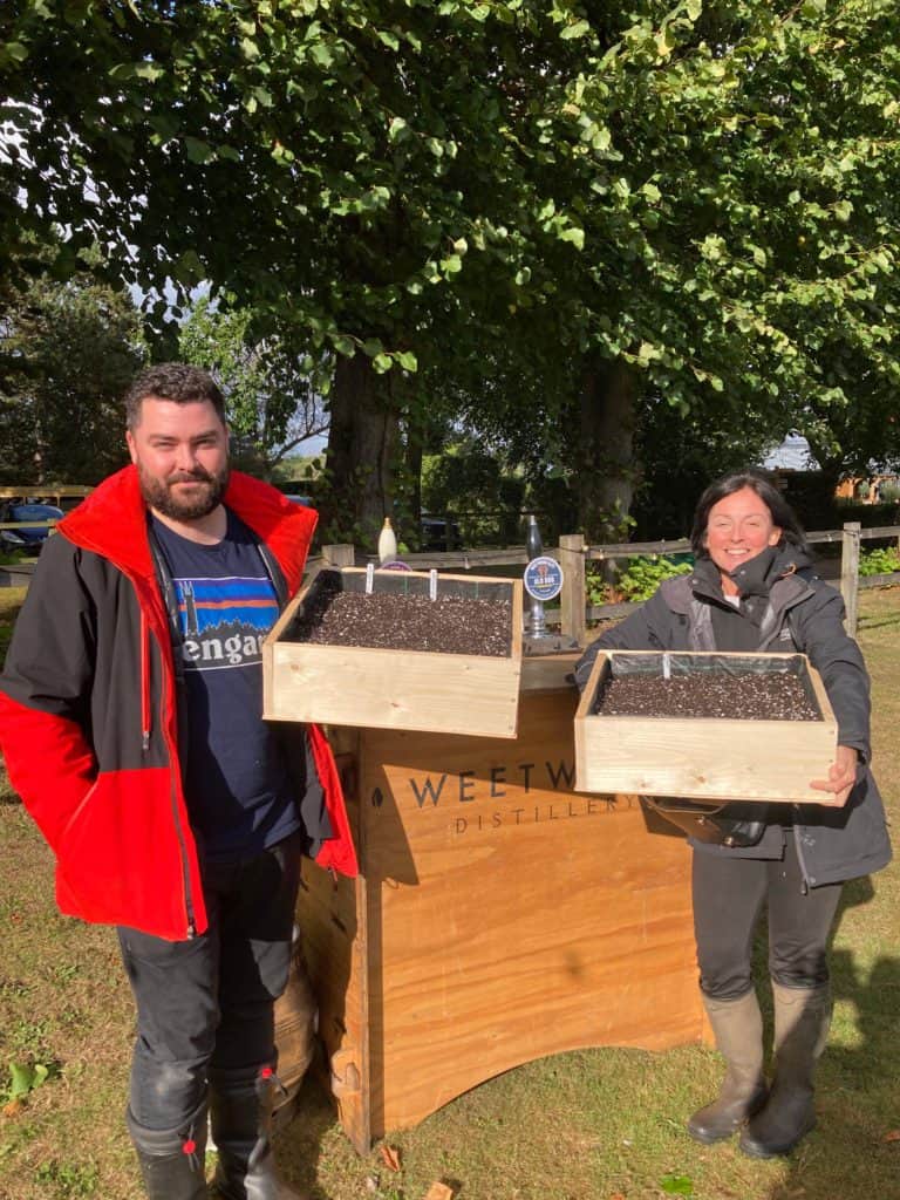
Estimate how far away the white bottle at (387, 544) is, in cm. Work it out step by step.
Edges: (387, 517), (387, 564)
Physical size ≈ 16.8 cm
Size in the image = 564 - 517 = 47 px
Focal length ≈ 910 px
Distance from the camera = focal length × physical size / size in the image = 910 × 16.8 / 47 = 325.3 cm
